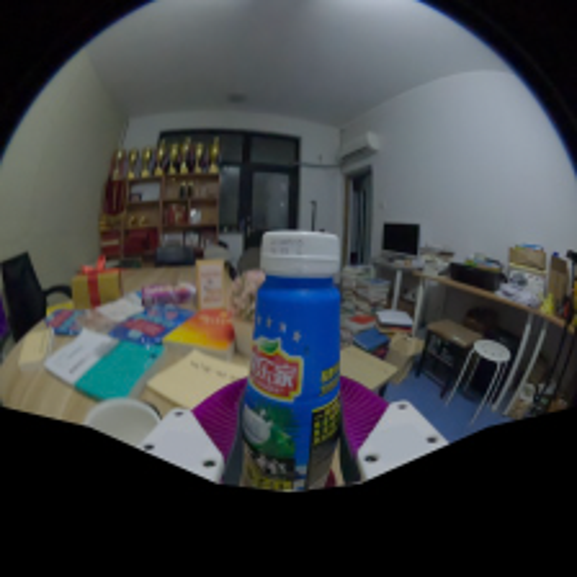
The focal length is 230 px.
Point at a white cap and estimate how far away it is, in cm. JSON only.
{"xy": [300, 253], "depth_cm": 8.6}
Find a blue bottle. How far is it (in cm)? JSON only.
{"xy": [297, 349], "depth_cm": 8.5}
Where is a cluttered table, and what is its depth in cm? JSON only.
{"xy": [142, 361], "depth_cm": 31.0}
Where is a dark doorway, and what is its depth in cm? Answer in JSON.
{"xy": [271, 194], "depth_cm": 330.2}
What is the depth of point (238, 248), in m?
3.284
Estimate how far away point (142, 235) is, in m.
2.601
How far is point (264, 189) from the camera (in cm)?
324.3
